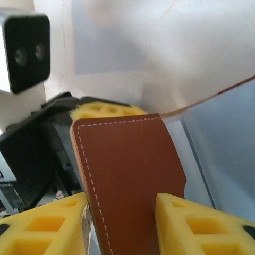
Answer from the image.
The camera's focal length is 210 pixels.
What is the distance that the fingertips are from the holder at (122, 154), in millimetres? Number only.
22

